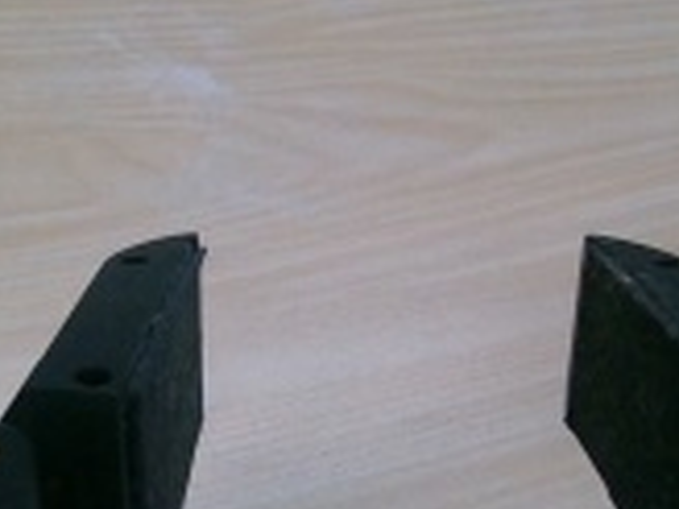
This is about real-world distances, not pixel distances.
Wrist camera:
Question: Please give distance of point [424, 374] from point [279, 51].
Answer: 0.123 meters

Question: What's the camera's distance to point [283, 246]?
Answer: 0.239 meters

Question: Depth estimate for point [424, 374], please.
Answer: 0.223 meters

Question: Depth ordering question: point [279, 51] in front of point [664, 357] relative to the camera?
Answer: no

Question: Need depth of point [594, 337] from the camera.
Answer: 0.109 meters

